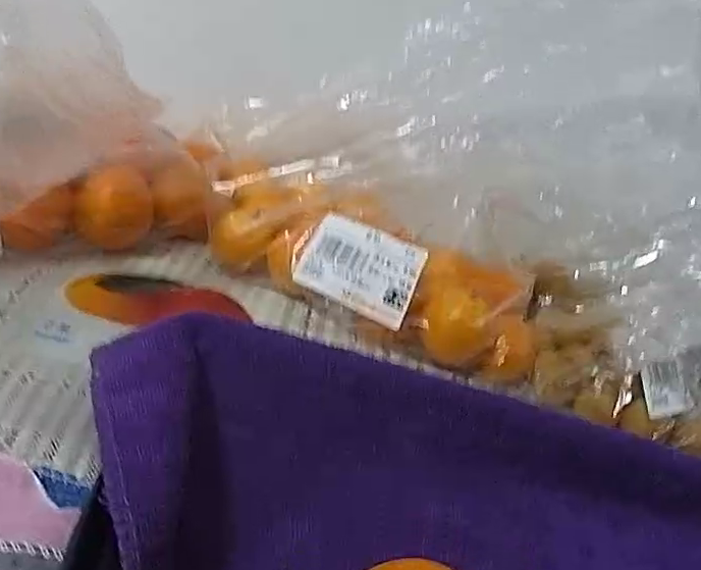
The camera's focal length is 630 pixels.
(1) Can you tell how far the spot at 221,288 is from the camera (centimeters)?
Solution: Approximately 28.8cm.
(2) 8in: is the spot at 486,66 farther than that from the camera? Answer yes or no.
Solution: Yes
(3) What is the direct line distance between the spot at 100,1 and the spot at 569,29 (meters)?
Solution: 0.255m or so.
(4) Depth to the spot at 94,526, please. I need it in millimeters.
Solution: Roughly 124mm from the viewpoint.
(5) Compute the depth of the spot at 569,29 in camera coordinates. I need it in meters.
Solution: The depth is 0.261m.
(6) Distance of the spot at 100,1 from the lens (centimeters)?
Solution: I'd estimate 32.4cm.
